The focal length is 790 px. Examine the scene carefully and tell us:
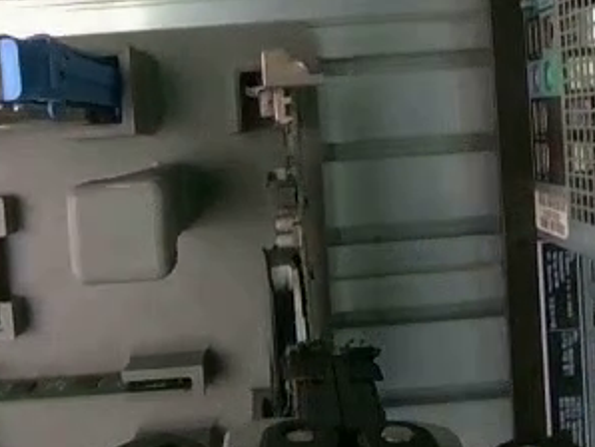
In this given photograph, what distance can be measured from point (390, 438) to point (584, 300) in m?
0.273

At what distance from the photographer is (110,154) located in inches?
14.21

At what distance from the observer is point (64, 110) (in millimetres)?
247

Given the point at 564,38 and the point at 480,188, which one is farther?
the point at 480,188

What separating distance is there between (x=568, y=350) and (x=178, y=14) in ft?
0.776

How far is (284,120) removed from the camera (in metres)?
0.285

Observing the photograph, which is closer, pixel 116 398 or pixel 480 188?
pixel 116 398

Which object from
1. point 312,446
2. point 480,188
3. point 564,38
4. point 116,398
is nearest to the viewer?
point 312,446

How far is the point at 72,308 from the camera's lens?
0.369 meters

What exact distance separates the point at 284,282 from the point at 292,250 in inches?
0.48

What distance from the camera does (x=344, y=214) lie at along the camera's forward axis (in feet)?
1.223

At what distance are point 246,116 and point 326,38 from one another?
0.064 meters

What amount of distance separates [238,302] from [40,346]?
0.094 meters

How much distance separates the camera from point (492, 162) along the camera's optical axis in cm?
36.9

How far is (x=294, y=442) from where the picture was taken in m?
0.111

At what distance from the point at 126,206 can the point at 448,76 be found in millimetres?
195

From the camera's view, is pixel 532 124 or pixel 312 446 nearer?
pixel 312 446

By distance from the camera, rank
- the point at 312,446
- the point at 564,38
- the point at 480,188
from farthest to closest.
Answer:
the point at 480,188 > the point at 564,38 > the point at 312,446

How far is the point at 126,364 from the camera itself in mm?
373

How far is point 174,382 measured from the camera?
35.2 centimetres

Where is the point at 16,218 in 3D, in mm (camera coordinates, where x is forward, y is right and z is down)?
(362, -130, -3)

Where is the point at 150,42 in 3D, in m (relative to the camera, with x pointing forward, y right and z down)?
(0.357, -0.068, -0.084)

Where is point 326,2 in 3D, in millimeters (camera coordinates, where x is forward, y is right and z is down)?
(360, 13, -103)
